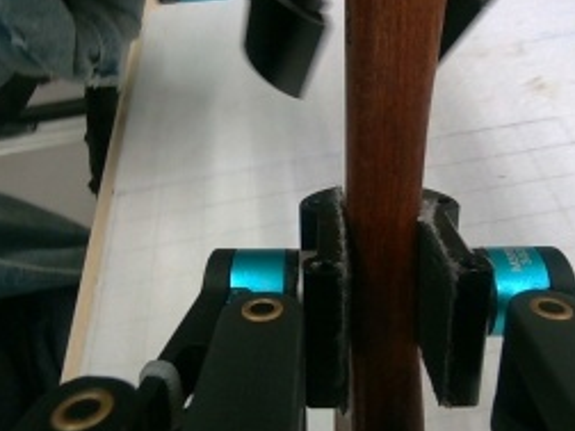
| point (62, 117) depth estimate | 1378mm. |
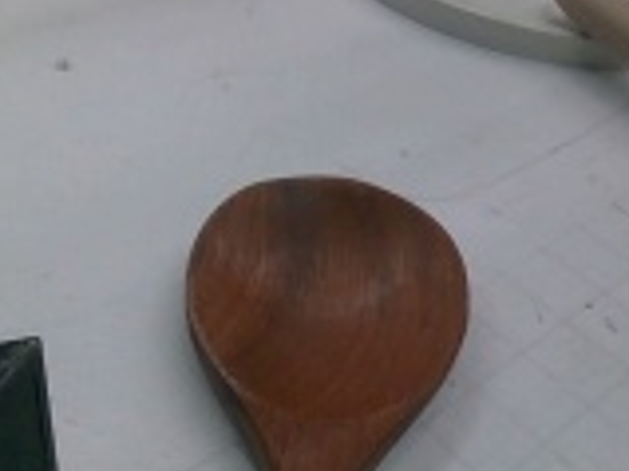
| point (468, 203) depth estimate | 278mm. |
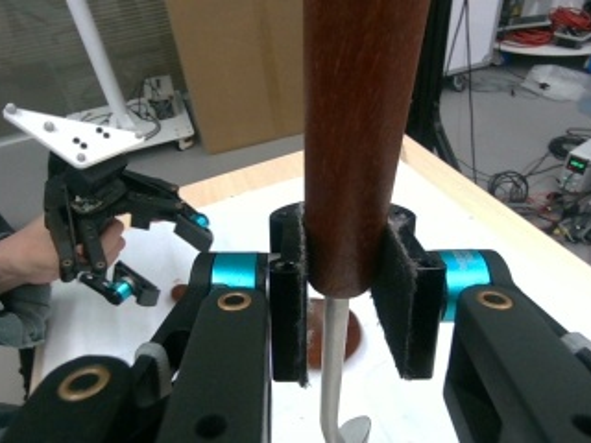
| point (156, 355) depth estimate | 66mm. |
